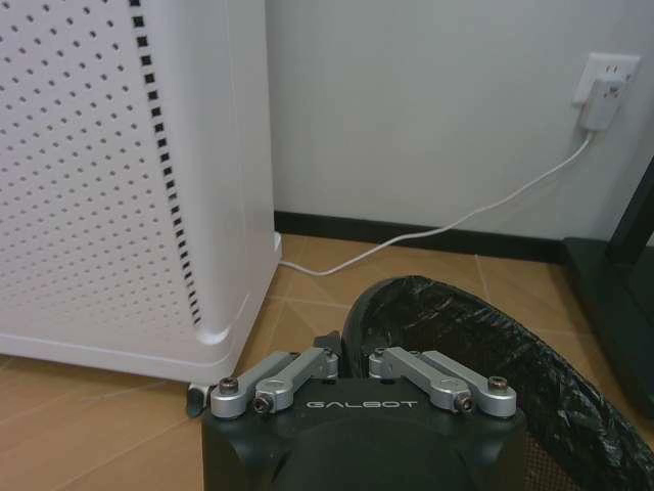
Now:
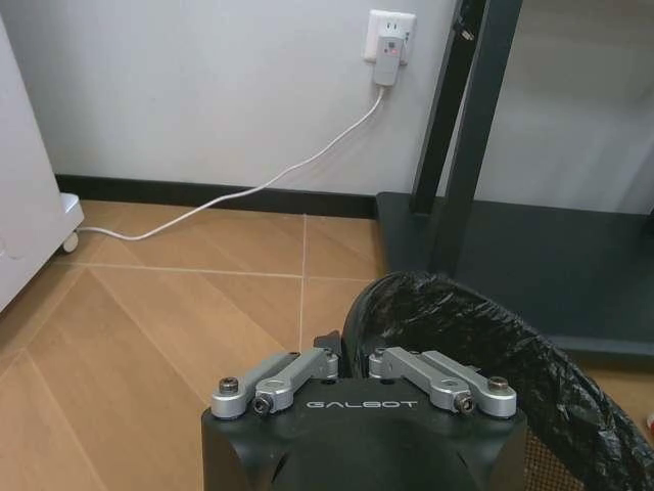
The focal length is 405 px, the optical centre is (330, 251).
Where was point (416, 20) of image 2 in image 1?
[640, 62]
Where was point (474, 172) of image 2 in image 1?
out of view
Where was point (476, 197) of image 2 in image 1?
out of view
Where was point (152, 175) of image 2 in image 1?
[331, 211]
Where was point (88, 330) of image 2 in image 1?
hidden
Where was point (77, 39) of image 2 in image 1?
[288, 88]
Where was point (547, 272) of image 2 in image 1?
out of view
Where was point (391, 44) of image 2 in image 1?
[613, 89]
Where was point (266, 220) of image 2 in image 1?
[440, 259]
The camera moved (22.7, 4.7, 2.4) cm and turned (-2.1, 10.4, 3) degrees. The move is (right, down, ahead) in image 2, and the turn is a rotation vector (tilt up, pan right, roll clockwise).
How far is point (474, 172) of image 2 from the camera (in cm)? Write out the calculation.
Same point in image 1: out of view, so can't triangulate
Estimated depth ≈ 59.1 cm
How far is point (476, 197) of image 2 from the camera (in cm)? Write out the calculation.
Same point in image 1: out of view, so can't triangulate
Estimated depth ≈ 95.2 cm
